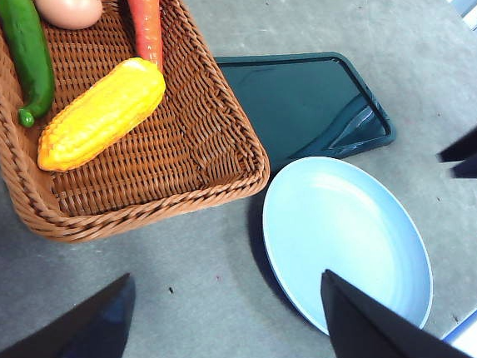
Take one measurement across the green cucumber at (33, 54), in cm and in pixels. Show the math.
Actual size: about 2.9 cm
Endpoints: (13, 59), (48, 51)
Size in the image = sqrt((48 - 13)^2 + (59 - 51)^2) = 36 px
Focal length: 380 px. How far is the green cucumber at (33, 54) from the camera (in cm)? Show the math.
Depth = focal length * actual size / size in the image = 380 * 2.9 / 36 = 30.6 cm
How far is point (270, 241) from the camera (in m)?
0.357
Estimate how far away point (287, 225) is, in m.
0.387
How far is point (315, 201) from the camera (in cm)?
42.0
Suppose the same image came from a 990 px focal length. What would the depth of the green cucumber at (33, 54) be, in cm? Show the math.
Depth = focal length * actual size / size in the image = 990 * 2.9 / 36 = 79.8 cm
